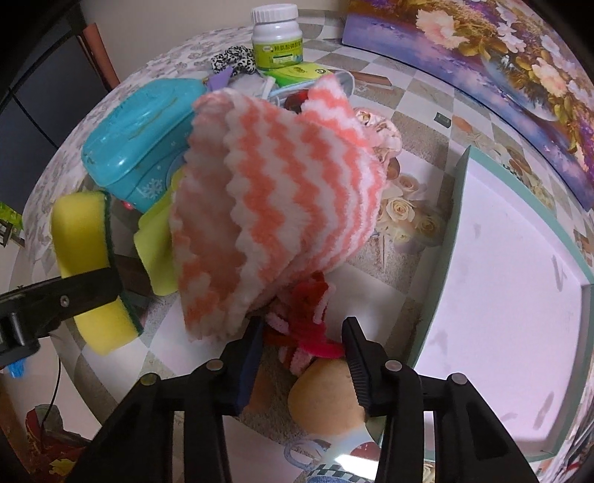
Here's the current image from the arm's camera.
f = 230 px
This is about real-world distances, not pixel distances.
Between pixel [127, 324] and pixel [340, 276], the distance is 13.3 centimeters.
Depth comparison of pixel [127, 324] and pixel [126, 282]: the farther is pixel [126, 282].
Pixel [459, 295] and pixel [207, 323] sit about 15.9 centimeters from each other.
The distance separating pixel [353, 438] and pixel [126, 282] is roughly 19.8 centimeters.
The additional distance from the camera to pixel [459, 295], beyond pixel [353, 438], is 2.2 centimeters.
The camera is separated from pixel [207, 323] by 10.4 centimeters.
